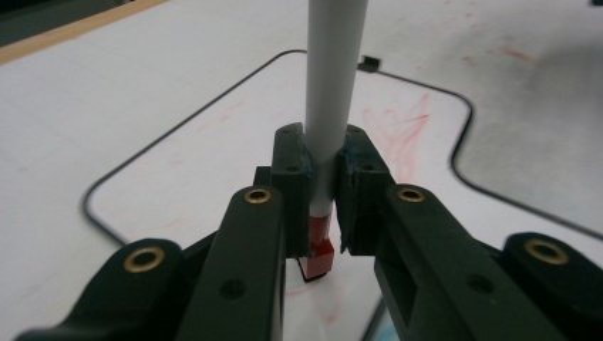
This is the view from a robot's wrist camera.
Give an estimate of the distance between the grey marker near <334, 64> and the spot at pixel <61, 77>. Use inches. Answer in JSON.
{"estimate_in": 11}
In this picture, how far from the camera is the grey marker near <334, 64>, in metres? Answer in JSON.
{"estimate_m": 0.07}
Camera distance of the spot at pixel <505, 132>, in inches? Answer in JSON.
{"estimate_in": 8}
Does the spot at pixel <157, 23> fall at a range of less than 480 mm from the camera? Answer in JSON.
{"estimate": true}
